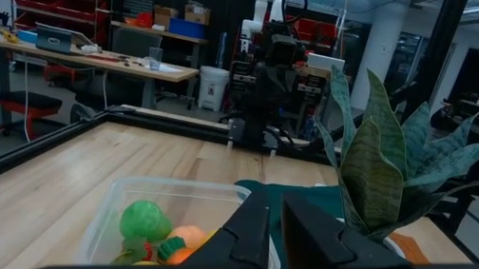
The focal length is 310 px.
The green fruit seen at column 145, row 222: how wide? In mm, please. 54 mm
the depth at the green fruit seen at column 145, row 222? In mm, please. 338 mm
